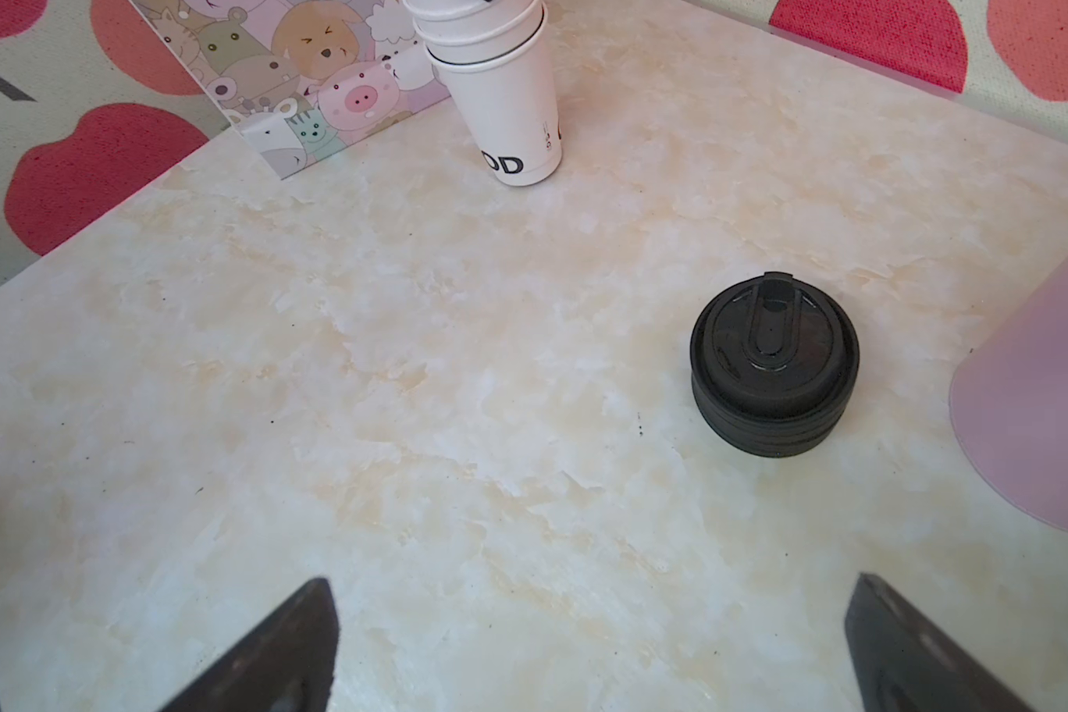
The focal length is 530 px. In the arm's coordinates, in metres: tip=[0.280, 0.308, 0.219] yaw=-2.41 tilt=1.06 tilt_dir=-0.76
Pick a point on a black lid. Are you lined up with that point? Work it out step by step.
Black lid: pixel (771, 339)
Going straight down, the gripper lands at: (640, 651)
Error right in the image ≈ 0.083 m
Error up in the image ≈ 0.133 m
Image right, in the arm's axes = (cos(yaw), sin(yaw)) = (cos(-2.41), sin(-2.41)) = (-0.744, -0.668)
Image up, in the arm's axes = (-sin(yaw), cos(yaw)) = (0.668, -0.744)
Move = error right × image right + error up × image up = 0.083 × (-0.744, -0.668) + 0.133 × (0.668, -0.744) = (0.027, -0.154) m
Target = tip + move = (0.280, 0.308) + (0.027, -0.154) = (0.307, 0.154) m
Length of the move = √(0.027² + (-0.154)²) = 0.156 m
Lined up (within 0.02 m)? 0.156 ≥ 0.02, so no
